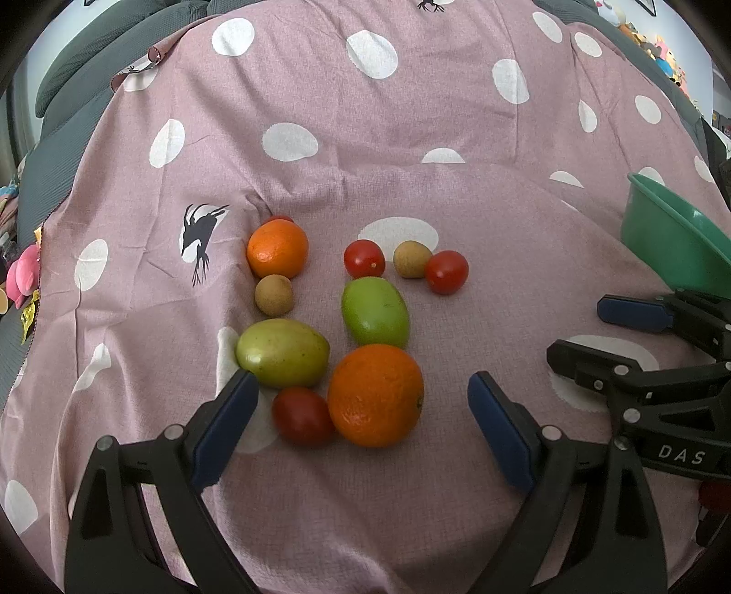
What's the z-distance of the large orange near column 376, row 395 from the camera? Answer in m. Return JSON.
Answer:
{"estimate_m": 0.096}
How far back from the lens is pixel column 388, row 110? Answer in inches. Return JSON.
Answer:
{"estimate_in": 11.5}
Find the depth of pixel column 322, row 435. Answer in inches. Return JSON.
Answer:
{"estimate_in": 4.1}
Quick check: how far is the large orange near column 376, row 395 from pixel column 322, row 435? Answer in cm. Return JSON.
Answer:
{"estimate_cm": 3.1}
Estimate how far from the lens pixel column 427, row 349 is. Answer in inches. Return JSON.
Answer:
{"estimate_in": 5.8}
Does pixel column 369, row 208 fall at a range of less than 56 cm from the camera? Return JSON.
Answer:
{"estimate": true}
